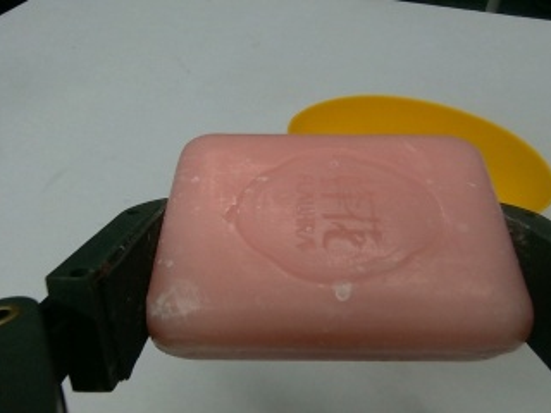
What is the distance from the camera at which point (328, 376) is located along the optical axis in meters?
0.174

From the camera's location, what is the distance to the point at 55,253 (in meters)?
0.245

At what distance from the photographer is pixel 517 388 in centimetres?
15.8

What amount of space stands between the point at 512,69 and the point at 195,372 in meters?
0.316

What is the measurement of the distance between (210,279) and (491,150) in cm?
16.8

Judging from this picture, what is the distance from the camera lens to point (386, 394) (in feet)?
0.540

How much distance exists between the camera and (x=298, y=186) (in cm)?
8.2

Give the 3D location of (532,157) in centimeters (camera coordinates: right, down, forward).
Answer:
(11.7, -2.2, 16.3)

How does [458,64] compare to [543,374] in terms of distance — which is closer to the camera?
[543,374]

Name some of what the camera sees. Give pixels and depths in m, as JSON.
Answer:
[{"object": "pink soap bar", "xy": [340, 246], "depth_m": 0.073}]

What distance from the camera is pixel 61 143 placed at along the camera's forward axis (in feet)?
1.033

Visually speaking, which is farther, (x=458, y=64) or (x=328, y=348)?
(x=458, y=64)

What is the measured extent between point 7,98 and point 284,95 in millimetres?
273

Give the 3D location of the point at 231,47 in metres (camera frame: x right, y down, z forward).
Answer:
(-0.042, -0.156, 0.367)

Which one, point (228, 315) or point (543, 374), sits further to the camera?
point (543, 374)

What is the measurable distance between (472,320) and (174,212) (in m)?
0.062

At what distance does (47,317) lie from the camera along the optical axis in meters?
0.066

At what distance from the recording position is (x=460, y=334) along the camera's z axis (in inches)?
2.61
